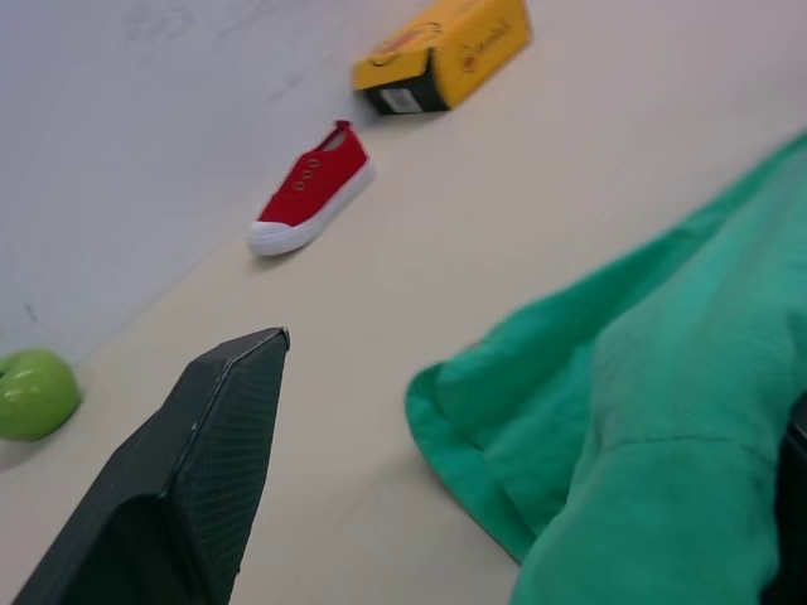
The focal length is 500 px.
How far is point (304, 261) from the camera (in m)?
0.496
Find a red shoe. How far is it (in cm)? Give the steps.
Location: (310, 192)
Opposite edges: (253, 253), (361, 142)
Apparent span = sqrt((361 - 253)^2 + (253 - 142)^2) = 155 px
True span ≈ 16.3 cm
Distance = focal length * true span / apparent span = 500 * 16.3 / 155 = 52.6 cm
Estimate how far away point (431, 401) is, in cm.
24.6
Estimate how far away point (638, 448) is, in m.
0.068
